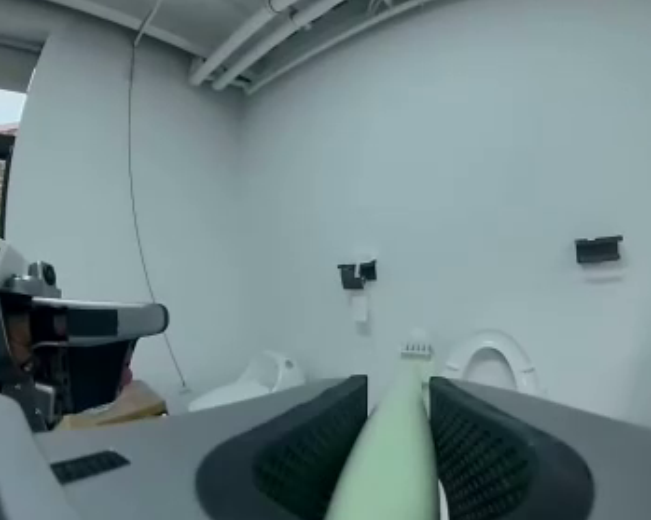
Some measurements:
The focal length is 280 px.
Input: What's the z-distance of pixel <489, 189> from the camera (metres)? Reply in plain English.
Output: Seen from the camera, pixel <489, 189> lies at a depth of 1.07 meters.
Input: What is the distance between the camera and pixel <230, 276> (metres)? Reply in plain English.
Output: From the viewpoint of this photo, pixel <230, 276> is 2.14 meters away.
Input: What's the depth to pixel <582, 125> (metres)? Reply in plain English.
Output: The picture puts pixel <582, 125> at a depth of 0.78 meters.
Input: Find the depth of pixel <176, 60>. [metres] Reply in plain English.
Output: From where the picture was taken, pixel <176, 60> is about 1.85 meters away.
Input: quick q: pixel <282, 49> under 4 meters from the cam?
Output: yes
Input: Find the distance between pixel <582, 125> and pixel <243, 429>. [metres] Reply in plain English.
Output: The real-world distance between pixel <582, 125> and pixel <243, 429> is approximately 1.41 meters.
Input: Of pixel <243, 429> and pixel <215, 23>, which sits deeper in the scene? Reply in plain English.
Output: Between pixel <243, 429> and pixel <215, 23>, the one lying at greater depth is pixel <215, 23>.
